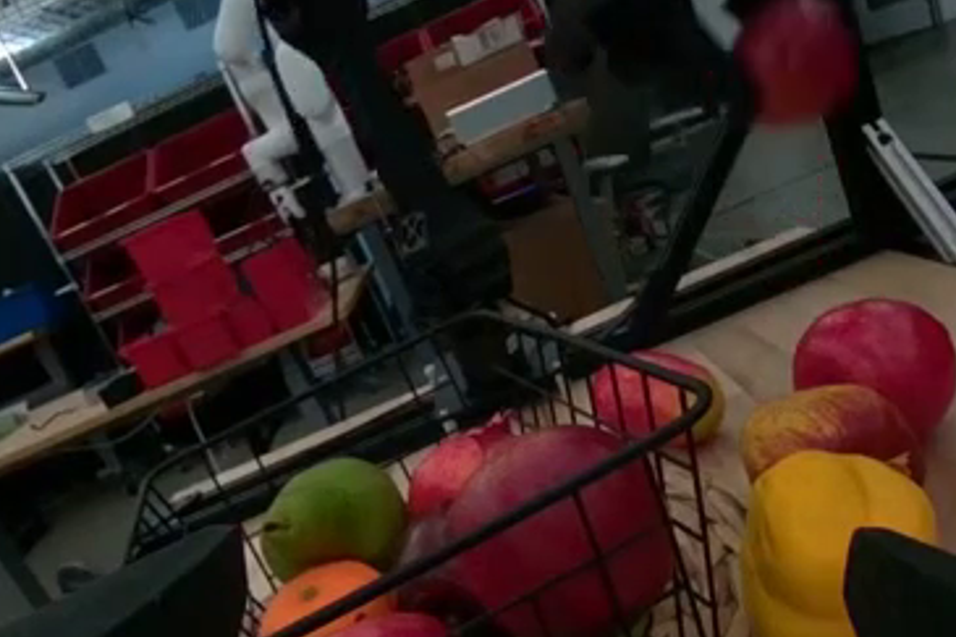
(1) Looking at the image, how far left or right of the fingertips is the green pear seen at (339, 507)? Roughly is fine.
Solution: 89 mm to the left
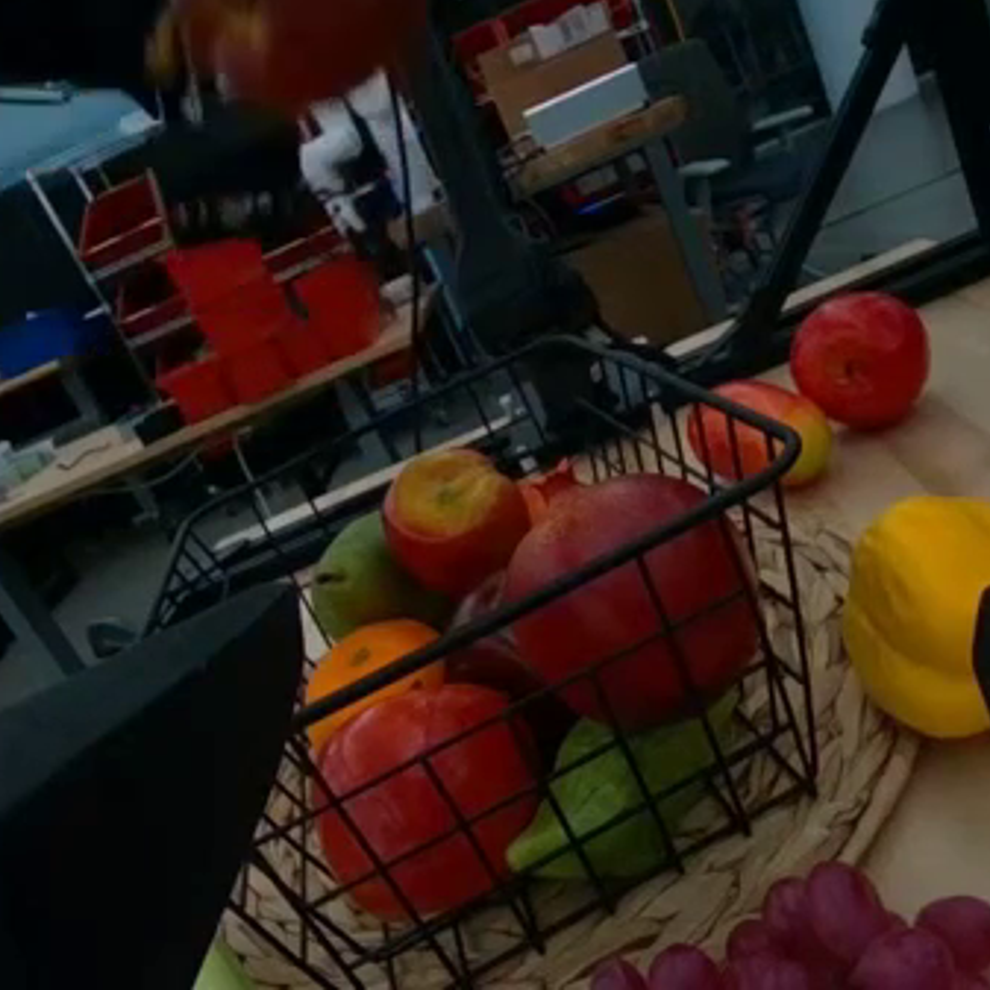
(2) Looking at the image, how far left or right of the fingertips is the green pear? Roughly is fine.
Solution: 106 mm to the left
